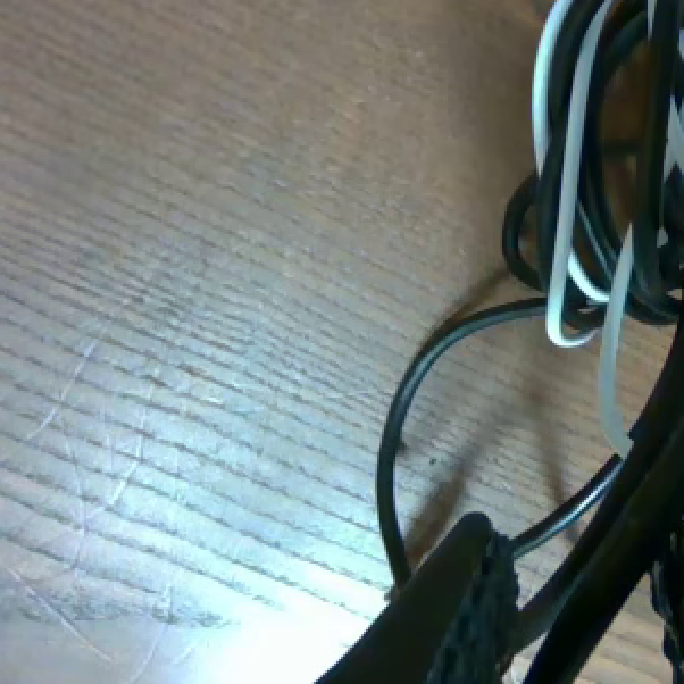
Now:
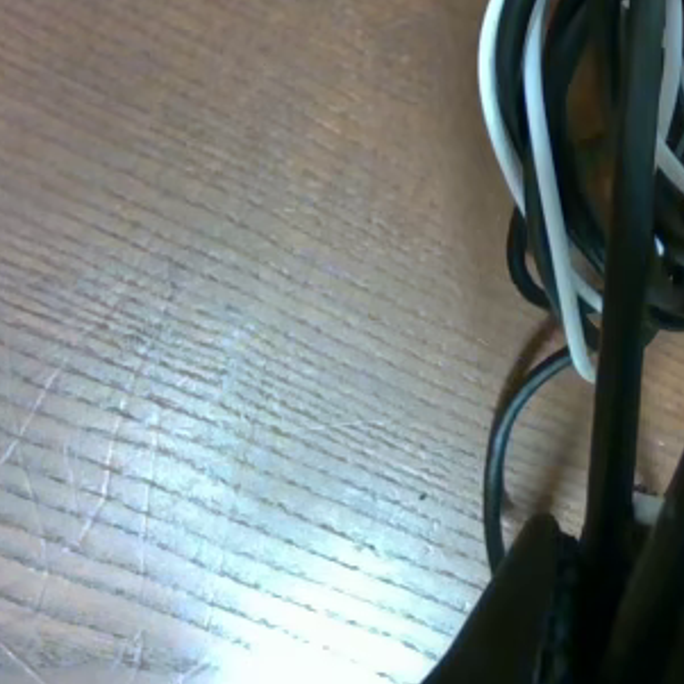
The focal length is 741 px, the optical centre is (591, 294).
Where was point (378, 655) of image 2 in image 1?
hidden
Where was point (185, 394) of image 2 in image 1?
[213, 363]
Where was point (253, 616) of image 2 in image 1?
[273, 574]
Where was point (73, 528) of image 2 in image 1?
[109, 488]
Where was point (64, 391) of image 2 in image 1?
[102, 360]
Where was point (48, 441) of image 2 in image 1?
[87, 407]
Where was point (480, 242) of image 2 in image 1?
[486, 223]
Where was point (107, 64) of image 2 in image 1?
[147, 58]
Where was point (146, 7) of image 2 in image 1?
[183, 7]
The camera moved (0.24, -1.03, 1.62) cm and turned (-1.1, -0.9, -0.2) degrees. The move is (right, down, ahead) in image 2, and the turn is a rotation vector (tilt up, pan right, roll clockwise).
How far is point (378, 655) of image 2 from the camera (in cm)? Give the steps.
Same point in image 1: hidden, so can't triangulate
Depth by eye ~ 19.8 cm
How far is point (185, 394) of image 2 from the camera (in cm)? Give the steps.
Same point in image 1: (213, 363)
Lens distortion: small
Corrected for the turn = (213, 363) rotated by (1.1, 0.9, 0.2) degrees = (228, 347)
Shift in y = 347 - 394 = -47 px
Pixels from centre = 347 - 294 = 53 px
Depth = (focal length * move down - pixels from centre * move ahead) / shift = (741 * (-1.03) - 53 * 1.62) / (-47) = (-763.23 - 85.86) / (-47) = -849.09 / (-47) = 18.1 cm
